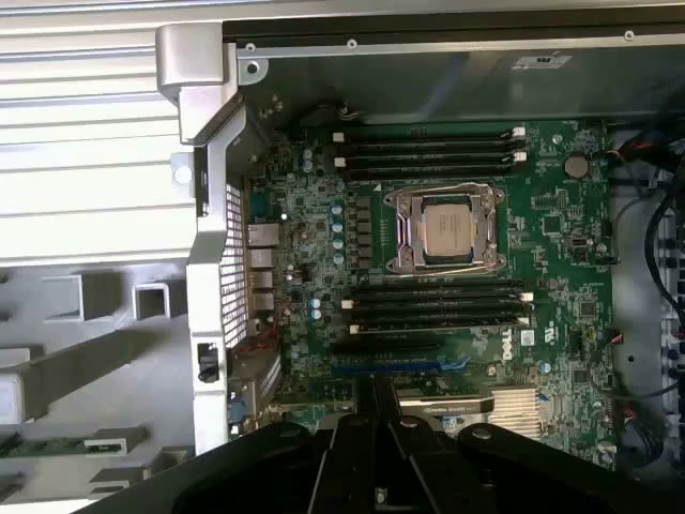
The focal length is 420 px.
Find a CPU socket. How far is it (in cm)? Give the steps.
Pixel: (445, 222)
Opposite edges: (397, 230), (495, 228)
Size in pixels = sqrt((495 - 397)**2 + (230 - 228)**2) = 98 px
Real size ~ 8.3 cm
Distance = focal length * real size / size in pixels = 420 * 8.3 / 98 = 35.6 cm
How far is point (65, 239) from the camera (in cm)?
38.0
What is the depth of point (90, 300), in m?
0.343
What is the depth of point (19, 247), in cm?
38.0
